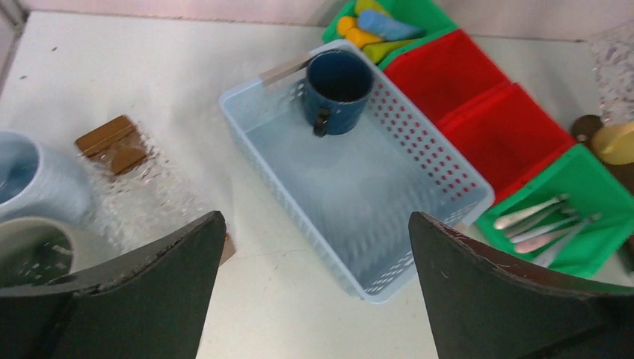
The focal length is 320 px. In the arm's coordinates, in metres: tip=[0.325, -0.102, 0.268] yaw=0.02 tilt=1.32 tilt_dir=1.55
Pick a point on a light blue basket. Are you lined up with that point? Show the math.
Light blue basket: at (351, 181)
Where the gripper would land if lowered straight down: (286, 290)
Error right in the picture ~ 0.085 m
Error up in the picture ~ 0.146 m
Picture right, in the arm's axes = (cos(yaw), sin(yaw)) = (cos(0.02), sin(0.02)) = (1.000, 0.020)
Picture up, in the arm's axes = (-sin(yaw), cos(yaw)) = (-0.020, 1.000)
Move = error right * picture right + error up * picture up = 0.085 * (1.000, 0.020) + 0.146 * (-0.020, 1.000) = (0.082, 0.148) m
Target = tip + move = (0.325, -0.102) + (0.082, 0.148) = (0.407, 0.046) m
Length of the move = sqrt(0.082**2 + 0.148**2) = 0.169 m
Lined up (within 0.02 m)? 0.169 >= 0.02, so no
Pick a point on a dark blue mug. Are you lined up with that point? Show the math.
Dark blue mug: at (339, 78)
Where the gripper would land if lowered straight down: (286, 290)
Error right in the picture ~ 0.064 m
Error up in the picture ~ 0.287 m
Picture right, in the arm's axes = (cos(yaw), sin(yaw)) = (cos(0.02), sin(0.02)) = (1.000, 0.020)
Picture up, in the arm's axes = (-sin(yaw), cos(yaw)) = (-0.020, 1.000)
Move = error right * picture right + error up * picture up = 0.064 * (1.000, 0.020) + 0.287 * (-0.020, 1.000) = (0.058, 0.288) m
Target = tip + move = (0.325, -0.102) + (0.058, 0.288) = (0.383, 0.186) m
Length of the move = sqrt(0.058**2 + 0.288**2) = 0.294 m
Lined up (within 0.02 m)? 0.294 >= 0.02, so no
